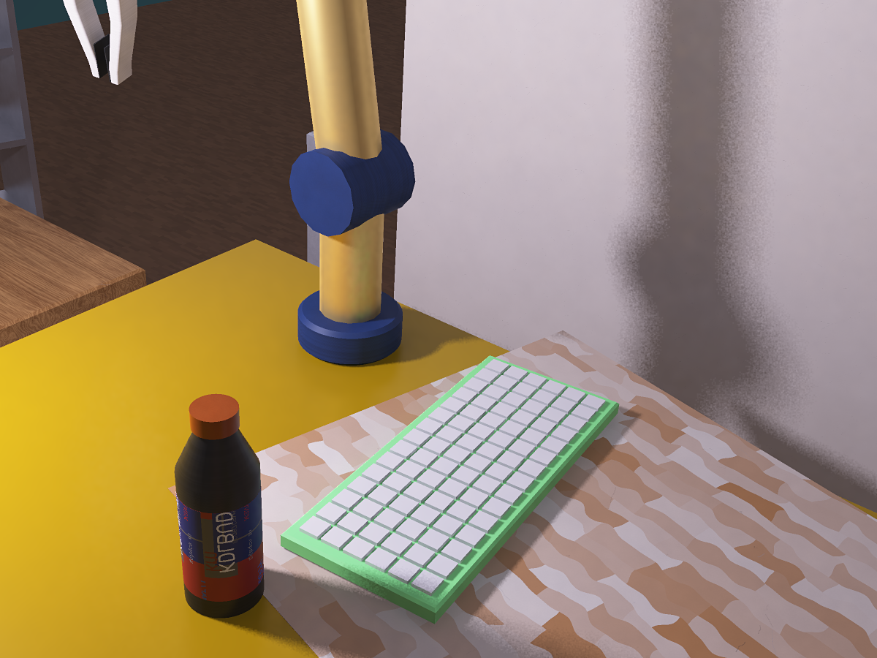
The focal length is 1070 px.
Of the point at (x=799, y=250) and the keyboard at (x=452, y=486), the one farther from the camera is the point at (x=799, y=250).
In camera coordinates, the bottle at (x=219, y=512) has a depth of 65.7 cm.
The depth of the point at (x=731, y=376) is 118.4 cm.
